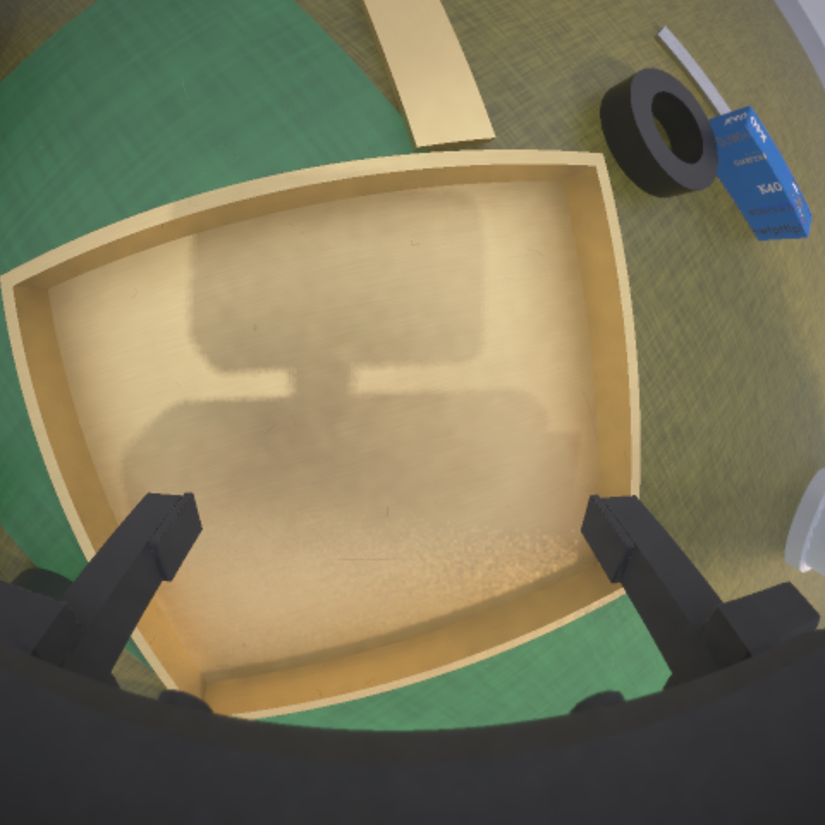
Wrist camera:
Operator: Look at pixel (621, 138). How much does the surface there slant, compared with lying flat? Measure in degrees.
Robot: 90
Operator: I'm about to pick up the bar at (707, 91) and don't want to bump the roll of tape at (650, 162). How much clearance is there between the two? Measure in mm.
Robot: 39
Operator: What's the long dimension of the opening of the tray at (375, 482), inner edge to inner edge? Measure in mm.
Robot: 169
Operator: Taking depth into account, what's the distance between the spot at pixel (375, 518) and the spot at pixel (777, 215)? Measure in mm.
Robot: 232
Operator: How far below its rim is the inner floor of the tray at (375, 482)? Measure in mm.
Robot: 19
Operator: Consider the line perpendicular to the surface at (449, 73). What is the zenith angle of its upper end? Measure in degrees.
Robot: 0
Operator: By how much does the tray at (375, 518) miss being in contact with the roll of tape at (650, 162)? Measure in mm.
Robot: 30
